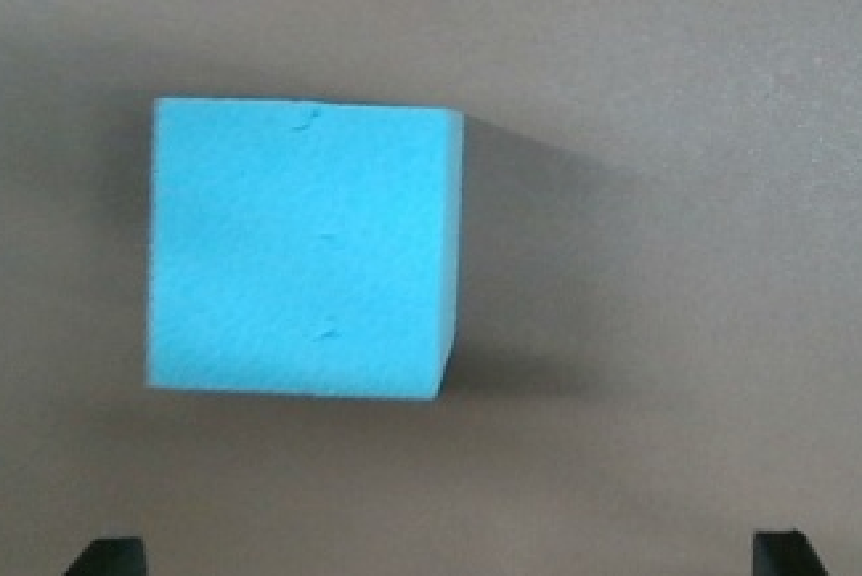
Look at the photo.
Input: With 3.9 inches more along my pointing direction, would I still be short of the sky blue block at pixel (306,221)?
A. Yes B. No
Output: B
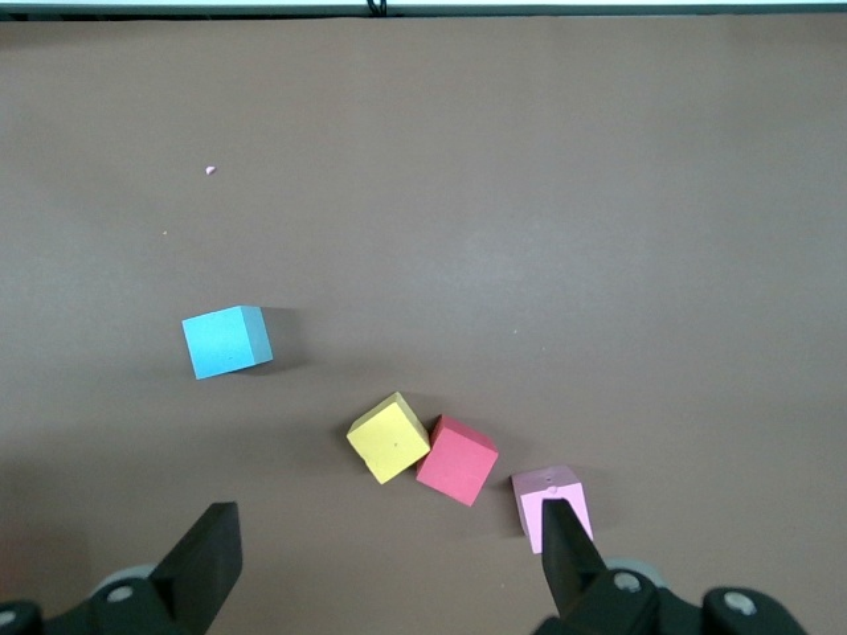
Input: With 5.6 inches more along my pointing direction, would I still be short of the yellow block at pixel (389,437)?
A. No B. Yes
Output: B
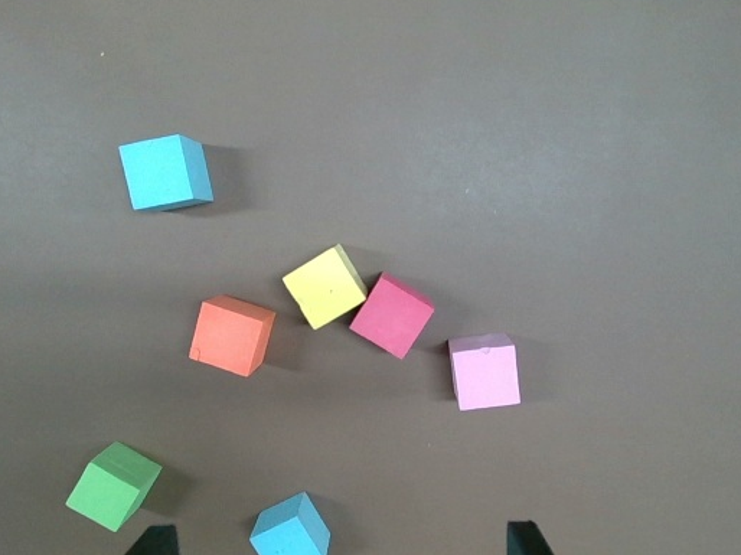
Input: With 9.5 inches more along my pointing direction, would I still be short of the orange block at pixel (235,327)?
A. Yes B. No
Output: A
